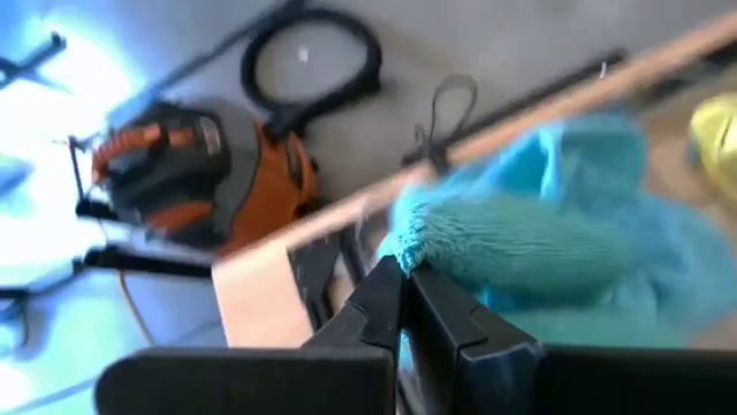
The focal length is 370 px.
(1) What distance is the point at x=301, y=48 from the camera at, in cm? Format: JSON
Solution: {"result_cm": 155}
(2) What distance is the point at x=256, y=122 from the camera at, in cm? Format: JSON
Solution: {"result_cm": 103}
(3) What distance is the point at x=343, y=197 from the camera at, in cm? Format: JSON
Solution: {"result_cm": 134}
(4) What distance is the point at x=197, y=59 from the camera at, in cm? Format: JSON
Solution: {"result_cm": 176}
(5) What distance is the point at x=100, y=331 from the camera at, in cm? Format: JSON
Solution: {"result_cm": 174}
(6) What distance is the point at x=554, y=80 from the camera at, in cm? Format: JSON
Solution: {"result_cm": 119}
